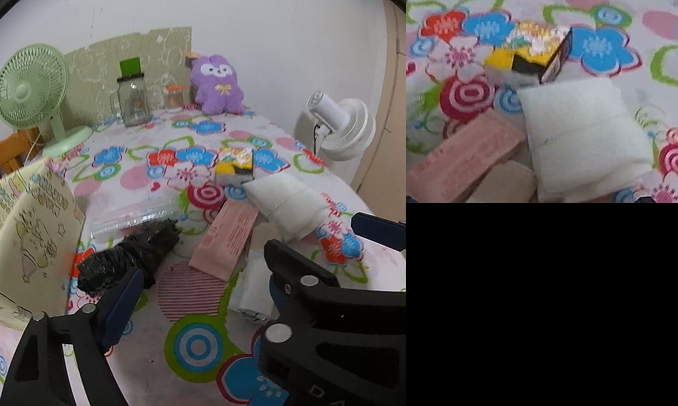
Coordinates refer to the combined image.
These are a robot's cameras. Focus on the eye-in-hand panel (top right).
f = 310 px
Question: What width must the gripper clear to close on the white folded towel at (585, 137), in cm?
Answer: 7.2 centimetres

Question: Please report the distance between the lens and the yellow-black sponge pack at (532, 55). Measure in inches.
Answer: 9.5 inches

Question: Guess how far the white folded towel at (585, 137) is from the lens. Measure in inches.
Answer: 7.3 inches

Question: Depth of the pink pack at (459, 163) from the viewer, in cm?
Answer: 19.4 centimetres

